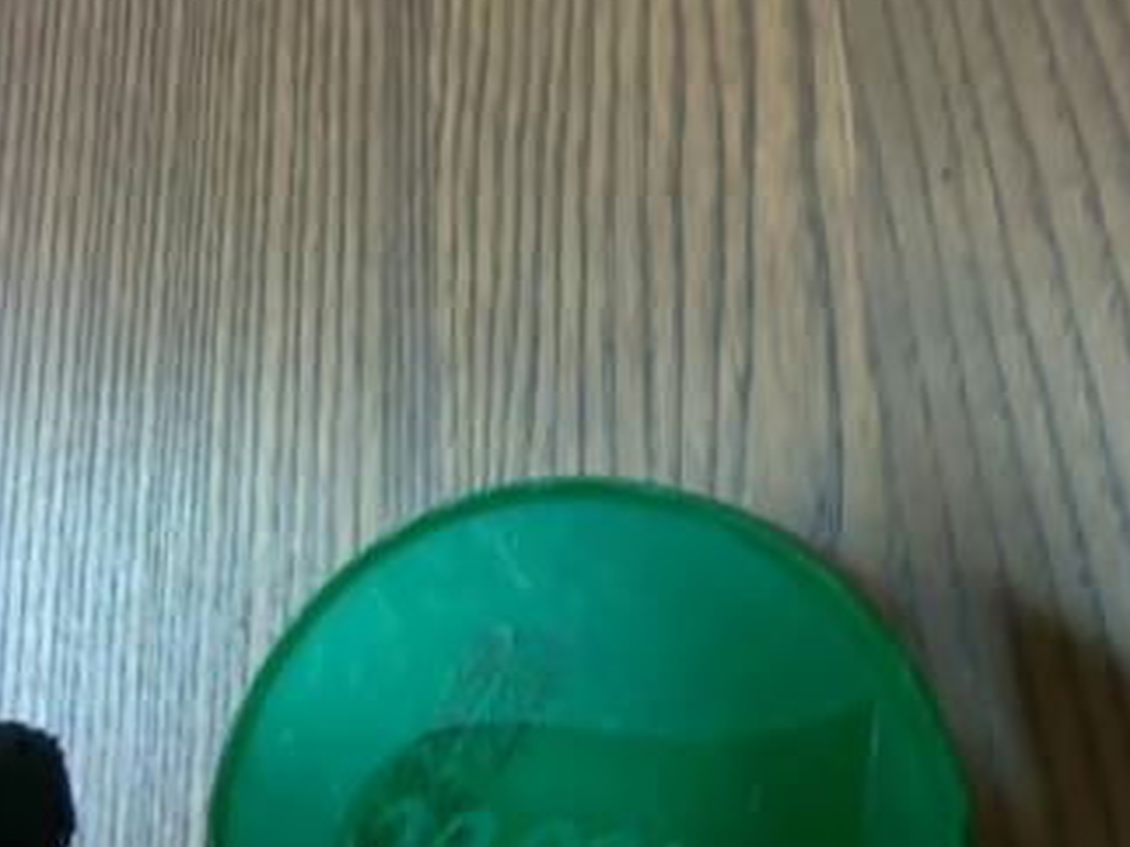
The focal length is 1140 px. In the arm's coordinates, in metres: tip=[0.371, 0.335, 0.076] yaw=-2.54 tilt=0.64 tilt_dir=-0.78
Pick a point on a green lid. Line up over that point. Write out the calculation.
Green lid: at (592, 778)
Where the gripper would land: (645, 789)
Offset right in the image ≈ -0.002 m
Offset up in the image ≈ 0.002 m
Image right, in the arm's axes = (cos(yaw), sin(yaw)) = (cos(-2.54), sin(-2.54)) = (-0.824, -0.566)
Image up, in the arm's axes = (-sin(yaw), cos(yaw)) = (0.566, -0.824)
Move = offset right × image right + offset up × image up = -0.002 × (-0.824, -0.566) + 0.002 × (0.566, -0.824) = (0.003, -0.001) m
New position = tip + move = (0.371, 0.335) + (0.003, -0.001) = (0.374, 0.334) m
Distance to move = √(0.003² + (-0.001)²) = 0.003 m
Lined up before moving (within 0.02 m)? 0.003 < 0.02, so yes
